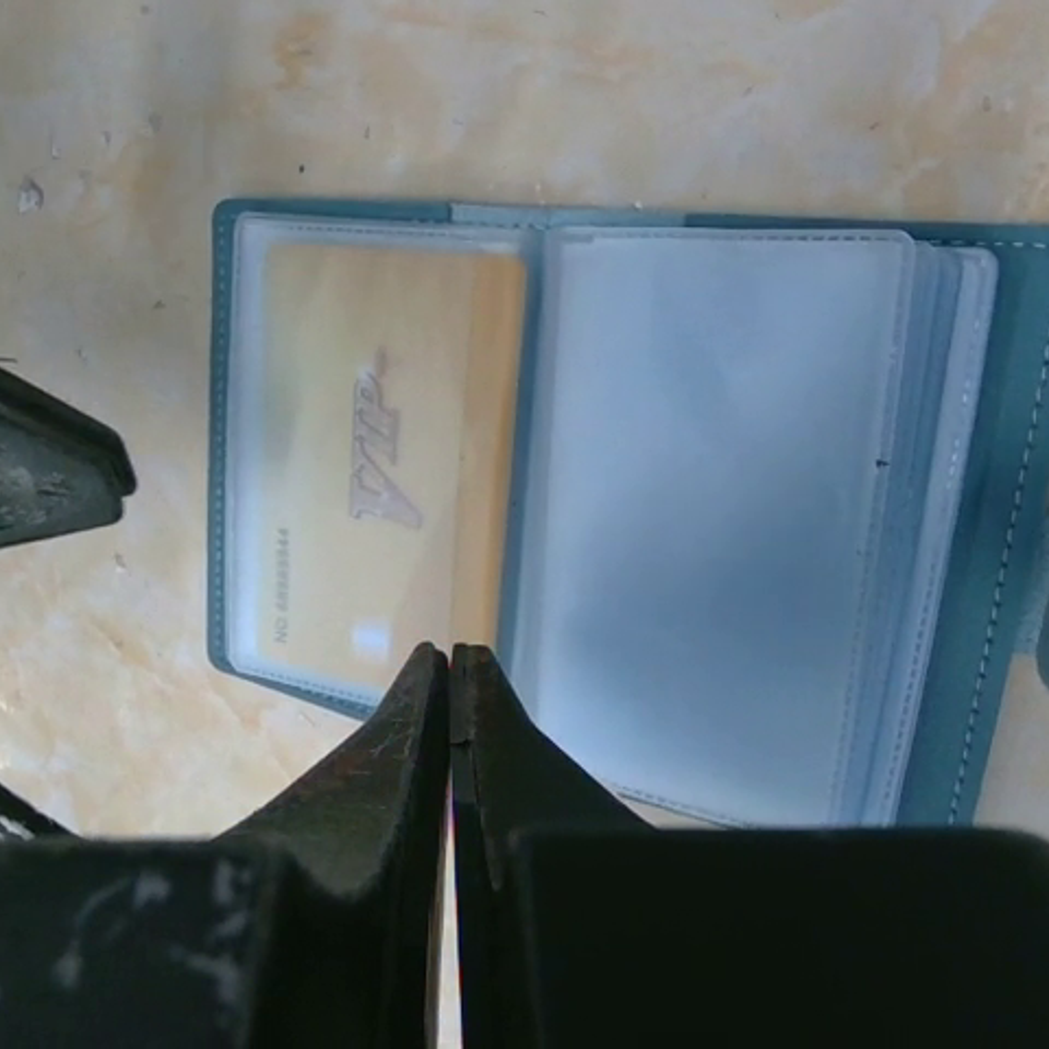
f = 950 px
Prompt: So how far away from us is the pale tan credit card @ 394,322 in this picture? A rough figure will do.
Response: 181 mm

Prompt: Quick question, how long is the pale tan credit card @ 394,322? A rough figure will do.
Response: 90 mm

